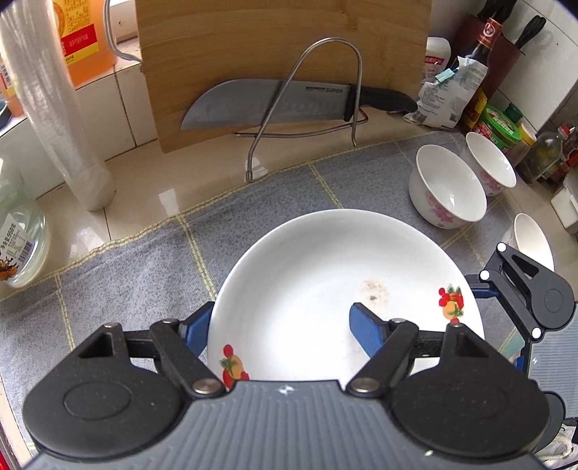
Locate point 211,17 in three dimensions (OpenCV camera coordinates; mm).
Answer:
(-57, -173, 146)

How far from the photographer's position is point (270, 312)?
15.4 cm

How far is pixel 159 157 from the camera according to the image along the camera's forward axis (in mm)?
275

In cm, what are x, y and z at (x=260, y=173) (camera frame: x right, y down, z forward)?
(-2.8, -7.6, 28.1)

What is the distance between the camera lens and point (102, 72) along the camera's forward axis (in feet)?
0.587

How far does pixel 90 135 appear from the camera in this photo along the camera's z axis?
0.722ft

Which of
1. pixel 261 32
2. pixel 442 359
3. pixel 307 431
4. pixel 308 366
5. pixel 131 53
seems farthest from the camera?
pixel 131 53

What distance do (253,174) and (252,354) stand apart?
0.195 m

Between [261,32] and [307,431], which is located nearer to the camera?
[307,431]

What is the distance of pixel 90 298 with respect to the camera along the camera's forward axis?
0.634 feet

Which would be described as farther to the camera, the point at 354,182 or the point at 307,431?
the point at 354,182

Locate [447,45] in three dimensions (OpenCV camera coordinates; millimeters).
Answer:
(280, -346, 308)

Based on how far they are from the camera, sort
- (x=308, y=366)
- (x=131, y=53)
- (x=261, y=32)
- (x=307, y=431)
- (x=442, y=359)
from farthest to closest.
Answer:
(x=131, y=53), (x=261, y=32), (x=308, y=366), (x=442, y=359), (x=307, y=431)

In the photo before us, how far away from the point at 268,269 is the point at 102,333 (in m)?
0.097

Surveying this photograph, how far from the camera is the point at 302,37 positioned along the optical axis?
0.193 m

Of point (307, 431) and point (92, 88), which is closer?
point (307, 431)

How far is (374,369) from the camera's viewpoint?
0.224 ft

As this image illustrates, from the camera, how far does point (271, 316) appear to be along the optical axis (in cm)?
15.4

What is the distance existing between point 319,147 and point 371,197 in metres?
0.088

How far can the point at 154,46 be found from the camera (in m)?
0.141

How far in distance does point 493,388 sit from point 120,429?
91mm

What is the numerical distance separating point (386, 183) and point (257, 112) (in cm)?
17.7

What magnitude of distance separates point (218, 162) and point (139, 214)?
0.103 m
